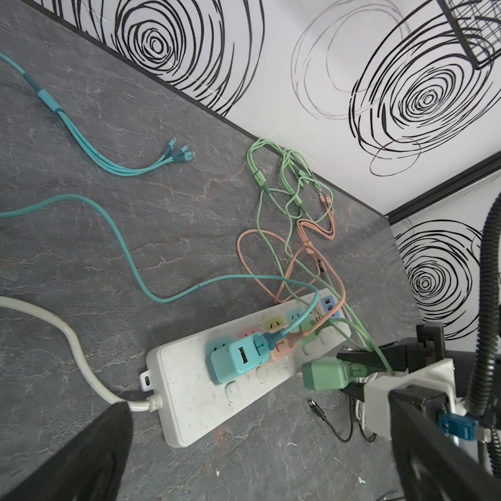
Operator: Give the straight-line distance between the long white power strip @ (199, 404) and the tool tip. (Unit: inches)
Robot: About 6.8 inches.
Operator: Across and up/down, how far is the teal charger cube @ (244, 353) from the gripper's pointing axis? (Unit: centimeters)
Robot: Left: 1.5 centimeters, then down: 9.4 centimeters.
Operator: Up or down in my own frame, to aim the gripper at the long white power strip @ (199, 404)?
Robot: Down.
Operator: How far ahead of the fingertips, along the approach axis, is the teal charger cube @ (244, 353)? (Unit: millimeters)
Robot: About 117 millimeters.
